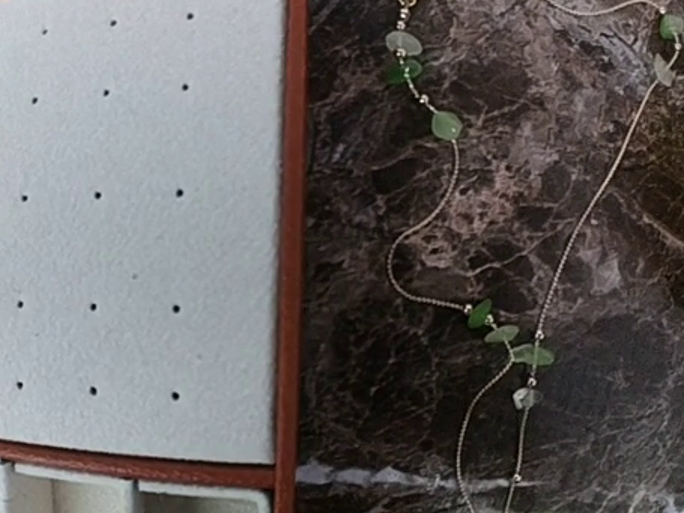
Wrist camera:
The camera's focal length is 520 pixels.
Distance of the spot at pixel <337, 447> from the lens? It's about 11.5 centimetres away.
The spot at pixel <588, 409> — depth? Maybe 11.9 centimetres.
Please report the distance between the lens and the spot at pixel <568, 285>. Its depth is about 11.7 centimetres.
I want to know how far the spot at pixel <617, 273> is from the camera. The depth is 11.8 centimetres.
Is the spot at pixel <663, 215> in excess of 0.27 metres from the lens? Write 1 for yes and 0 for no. 0
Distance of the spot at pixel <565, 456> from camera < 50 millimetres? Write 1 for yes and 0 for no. 0
